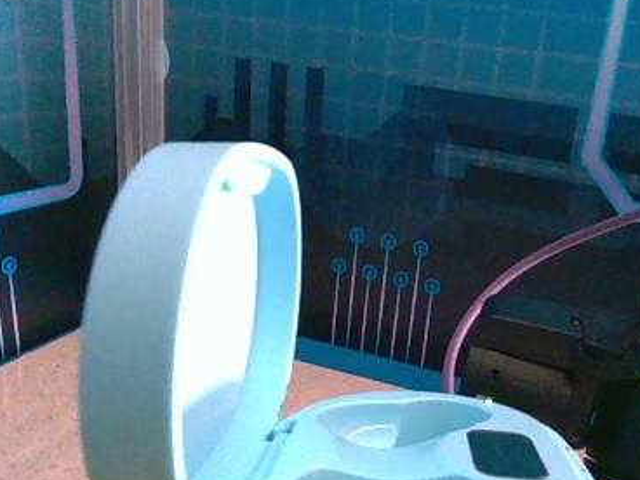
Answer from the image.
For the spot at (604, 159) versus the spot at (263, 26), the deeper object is the spot at (263, 26).
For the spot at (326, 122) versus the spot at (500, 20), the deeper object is the spot at (326, 122).
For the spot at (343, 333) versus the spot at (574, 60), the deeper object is the spot at (343, 333).
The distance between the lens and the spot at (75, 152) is 759 millimetres.
